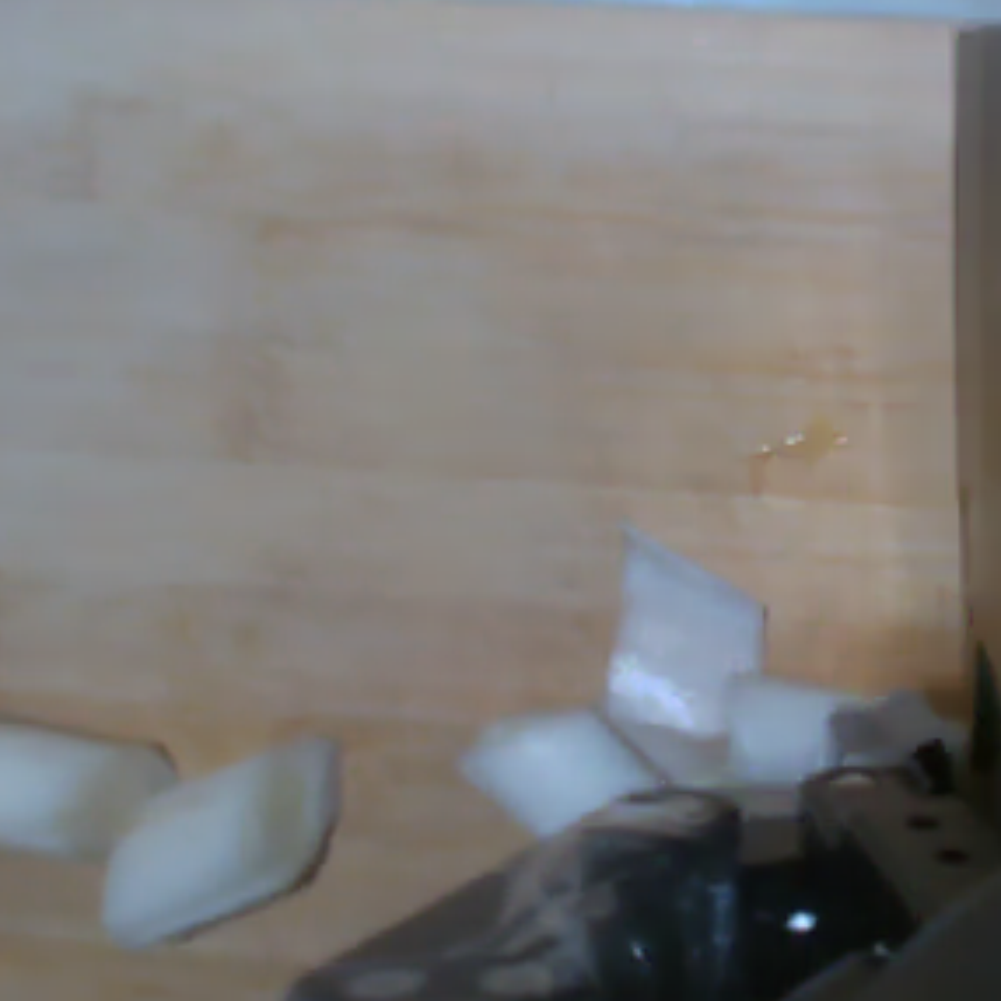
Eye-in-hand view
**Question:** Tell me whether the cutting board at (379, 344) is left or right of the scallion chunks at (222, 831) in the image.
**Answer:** right

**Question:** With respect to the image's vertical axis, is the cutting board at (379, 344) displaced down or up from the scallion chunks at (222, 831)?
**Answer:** up

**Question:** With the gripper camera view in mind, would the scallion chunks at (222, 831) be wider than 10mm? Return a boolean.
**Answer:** True

